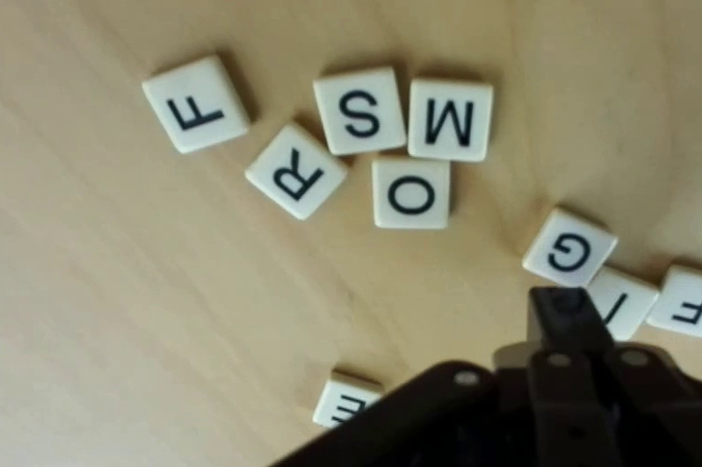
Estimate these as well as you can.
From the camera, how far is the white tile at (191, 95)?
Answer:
Roughly 14.9cm from the viewpoint.
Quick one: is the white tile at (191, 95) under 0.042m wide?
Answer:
yes
